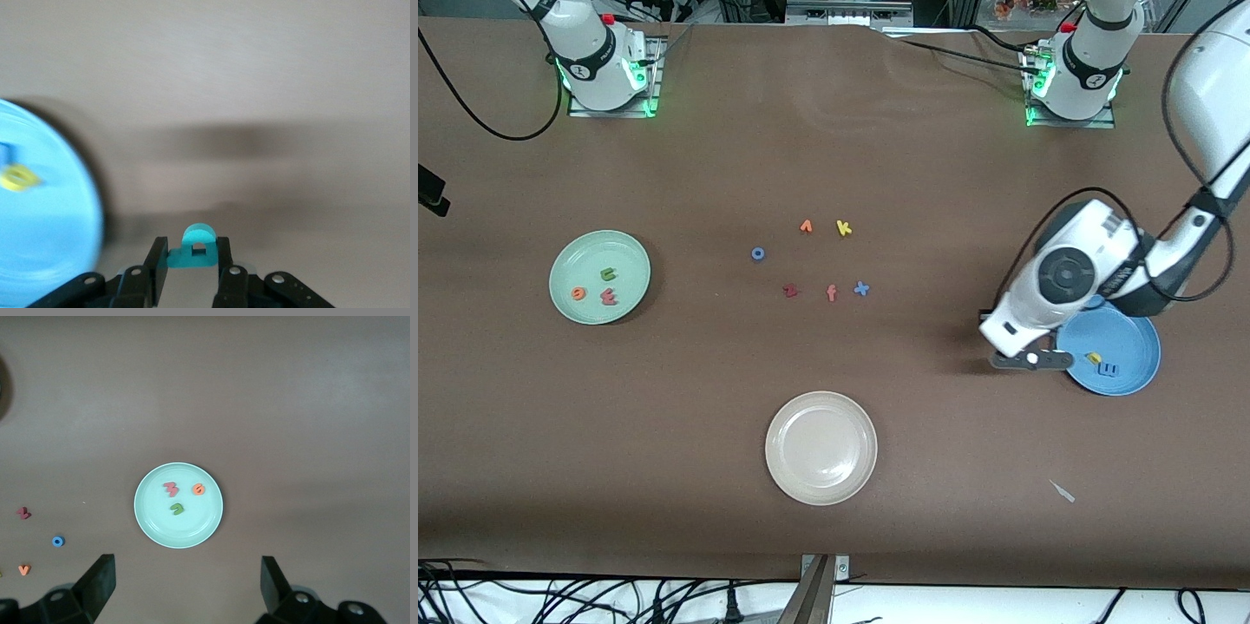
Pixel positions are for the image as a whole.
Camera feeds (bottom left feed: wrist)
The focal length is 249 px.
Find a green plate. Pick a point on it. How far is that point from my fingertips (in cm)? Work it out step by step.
Where the fingertips would meet: at (190, 561), depth: about 16.4 cm
Green plate: at (191, 531), depth: about 58.2 cm
Forward = object depth - fingertip depth = 58.2 - 16.4 = 41.8 cm
Right of the fingertips: about -2.4 cm
Down from the fingertips: about 8.3 cm
Total distance = sqrt(forward^2 + right^2 + down^2) = sqrt(41.8^2 + (-2.4)^2 + 8.3^2) = 42.7 cm
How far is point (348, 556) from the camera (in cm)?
59.4
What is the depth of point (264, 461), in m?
0.564
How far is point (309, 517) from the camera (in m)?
0.582
